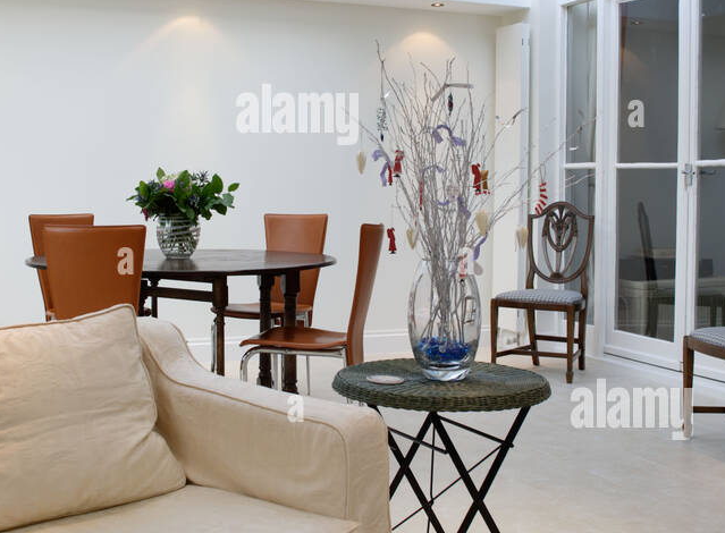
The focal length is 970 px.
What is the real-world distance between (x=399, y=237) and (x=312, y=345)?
2.75 meters

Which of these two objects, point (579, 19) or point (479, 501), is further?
point (579, 19)

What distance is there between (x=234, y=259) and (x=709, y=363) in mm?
2907

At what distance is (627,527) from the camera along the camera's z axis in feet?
11.4

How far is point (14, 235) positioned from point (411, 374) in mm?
4244

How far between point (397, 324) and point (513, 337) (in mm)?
848

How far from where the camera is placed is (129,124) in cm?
637

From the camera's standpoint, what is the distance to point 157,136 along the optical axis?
645 centimetres

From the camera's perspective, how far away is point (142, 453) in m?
2.20

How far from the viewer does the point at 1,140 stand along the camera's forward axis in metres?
6.06

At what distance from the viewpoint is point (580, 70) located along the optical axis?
272 inches

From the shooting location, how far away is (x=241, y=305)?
5.35 m

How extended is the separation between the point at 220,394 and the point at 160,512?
32cm

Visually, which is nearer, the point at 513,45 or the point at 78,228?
the point at 78,228

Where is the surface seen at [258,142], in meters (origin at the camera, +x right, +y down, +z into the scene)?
(-0.74, -0.88, 6.77)

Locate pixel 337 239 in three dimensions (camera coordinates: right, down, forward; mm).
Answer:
(-187, -201, 7102)

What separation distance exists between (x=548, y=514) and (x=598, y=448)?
1.03 metres

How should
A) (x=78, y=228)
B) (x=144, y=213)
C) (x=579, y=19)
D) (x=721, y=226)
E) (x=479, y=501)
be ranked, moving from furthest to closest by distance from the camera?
(x=579, y=19)
(x=721, y=226)
(x=144, y=213)
(x=78, y=228)
(x=479, y=501)

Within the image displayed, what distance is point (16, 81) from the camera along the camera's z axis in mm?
6077

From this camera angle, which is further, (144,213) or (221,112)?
(221,112)

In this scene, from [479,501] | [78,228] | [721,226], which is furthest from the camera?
[721,226]

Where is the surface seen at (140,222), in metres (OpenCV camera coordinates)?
(-1.54, -0.30, 6.63)

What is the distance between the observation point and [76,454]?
6.83ft
